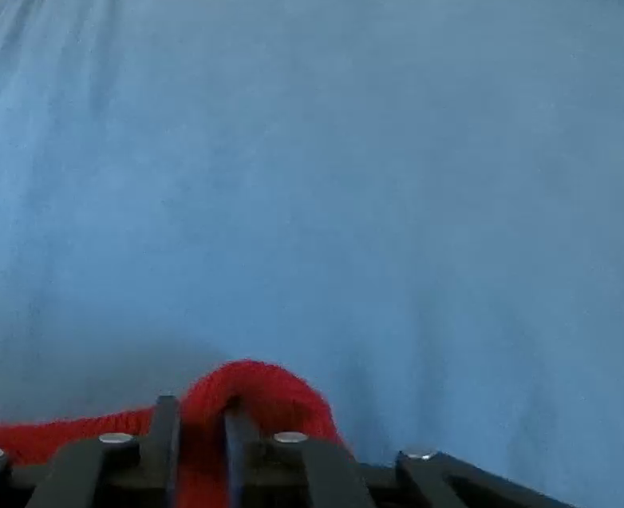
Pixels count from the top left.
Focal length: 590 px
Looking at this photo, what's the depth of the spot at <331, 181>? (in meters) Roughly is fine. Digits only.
0.25
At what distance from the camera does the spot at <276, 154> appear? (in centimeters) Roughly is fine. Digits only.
27
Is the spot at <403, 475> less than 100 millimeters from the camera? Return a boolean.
true
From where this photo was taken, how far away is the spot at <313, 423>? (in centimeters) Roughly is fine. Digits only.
13
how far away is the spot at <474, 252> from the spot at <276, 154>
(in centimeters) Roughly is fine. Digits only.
11
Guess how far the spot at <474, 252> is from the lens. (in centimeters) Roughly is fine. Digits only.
21
